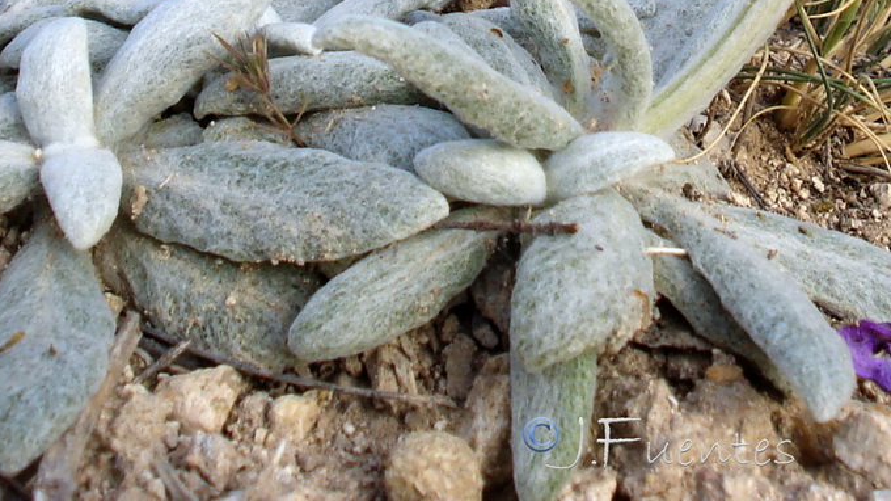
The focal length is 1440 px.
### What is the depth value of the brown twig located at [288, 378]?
Roughly 172 mm.

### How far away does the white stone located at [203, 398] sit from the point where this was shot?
Looks like 169 mm.

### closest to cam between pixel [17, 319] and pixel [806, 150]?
Pixel [17, 319] is closest.

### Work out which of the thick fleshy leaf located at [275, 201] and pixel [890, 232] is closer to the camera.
The thick fleshy leaf located at [275, 201] is nearer the lens.

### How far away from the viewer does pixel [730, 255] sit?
Looks like 174 mm.

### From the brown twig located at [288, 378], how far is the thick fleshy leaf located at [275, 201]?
Around 22 mm, point to point.

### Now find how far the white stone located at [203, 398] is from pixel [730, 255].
About 65 mm apart.

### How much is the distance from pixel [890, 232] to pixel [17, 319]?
They're about 124 mm apart.

